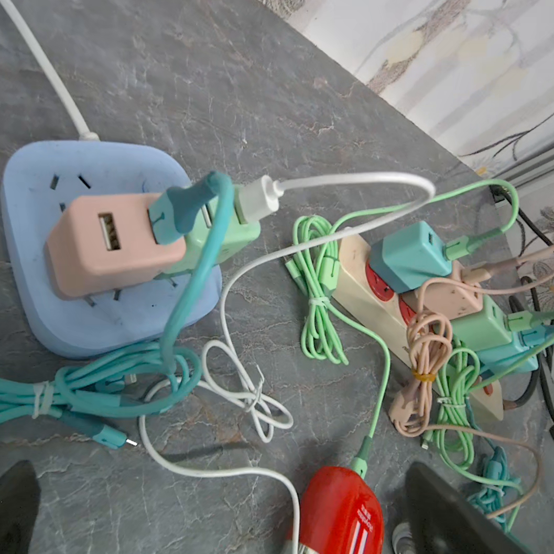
Give me the side offset to the green plug at <362, 453>, measured from the fingertips. Answer in a sentence. -> The arm's lateral step to align the jaws with the green plug at <362, 453> is 9.0 cm to the right.
Can you see if the red shaver at <341, 517> is left of the fingertips? Write 1 for yes and 0 for no. -> 0
How far should the end effector advance along its axis to be level with the red shaver at <341, 517>? Answer in a sentence. -> Moving straight along its axis, the tool tip reaches the level of the red shaver at <341, 517> after 5.6 cm.
